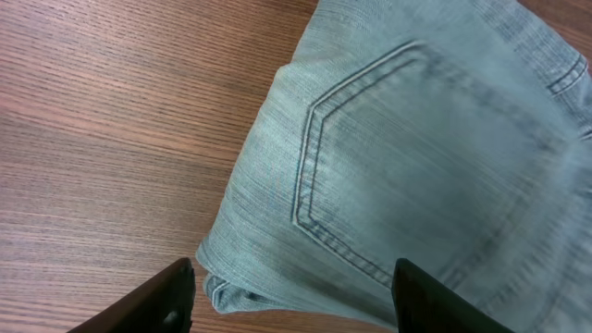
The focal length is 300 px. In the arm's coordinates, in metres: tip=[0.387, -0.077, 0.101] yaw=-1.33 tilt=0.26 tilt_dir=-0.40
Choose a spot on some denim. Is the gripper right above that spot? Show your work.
Denim: pixel (416, 160)
Going straight down, the gripper lands at: (269, 181)
Offset right in the image ≈ 0.103 m
Offset up in the image ≈ 0.011 m
Image right, in the arm's axes = (cos(yaw), sin(yaw)) = (cos(-1.33), sin(-1.33)) = (0.238, -0.971)
Image up, in the arm's axes = (-sin(yaw), cos(yaw)) = (0.971, 0.238)
Move = offset right * image right + offset up * image up = 0.103 * (0.238, -0.971) + 0.011 * (0.971, 0.238) = (0.035, -0.097) m
New position = tip + move = (0.387, -0.077) + (0.035, -0.097) = (0.422, -0.174) m
Length of the move = sqrt(0.035^2 + (-0.097)^2) = 0.103 m
Lined up (within 0.02 m)? 0.103 >= 0.02, so no
